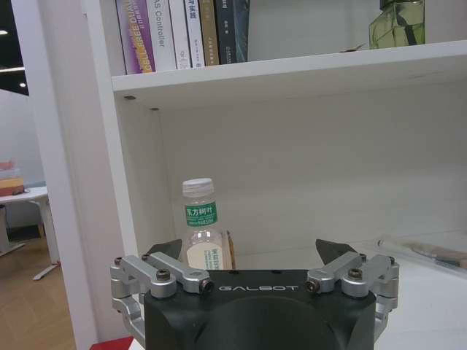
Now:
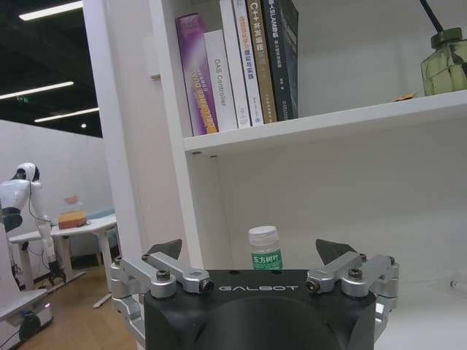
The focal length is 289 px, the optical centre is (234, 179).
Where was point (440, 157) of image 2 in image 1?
[380, 124]
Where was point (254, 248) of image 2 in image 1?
[187, 200]
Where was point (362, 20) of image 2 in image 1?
out of view
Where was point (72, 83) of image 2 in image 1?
[6, 33]
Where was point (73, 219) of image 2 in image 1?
[8, 187]
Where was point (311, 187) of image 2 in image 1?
[257, 148]
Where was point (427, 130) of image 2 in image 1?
[370, 97]
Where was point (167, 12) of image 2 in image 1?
out of view
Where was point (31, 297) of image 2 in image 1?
out of view
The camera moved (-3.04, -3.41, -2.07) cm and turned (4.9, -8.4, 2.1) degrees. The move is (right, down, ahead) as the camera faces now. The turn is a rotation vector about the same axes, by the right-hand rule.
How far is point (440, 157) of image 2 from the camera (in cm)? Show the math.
Match in image 1: (380, 124)
Lens distortion: small
Without the rotation = (380, 124) rotated by (-4.9, 8.4, -2.1) degrees = (433, 139)
Shift in y = 139 - 157 = -18 px
Pixels from centre = 139 - 179 = -40 px
Depth = (focal length * move down - pixels from centre * move ahead) / shift = (289 * (-3.41) - (-40) * (-2.07)) / (-18) = (-985.49 - 82.8) / (-18) = -1068.29 / (-18) = 59.3 cm
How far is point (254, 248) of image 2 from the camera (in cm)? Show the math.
Match in image 1: (187, 200)
Lens distortion: small
Without the rotation = (187, 200) rotated by (-4.9, 8.4, -2.1) degrees = (231, 226)
Shift in x = 231 - 254 = -23 px
Pixels from centre = 231 - 234 = -3 px
Depth = (focal length * move right - pixels from centre * move ahead) / shift = (289 * (-3.04) - (-3) * (-2.07)) / (-23) = (-878.56 - 6.21) / (-23) = -884.77 / (-23) = 38.5 cm
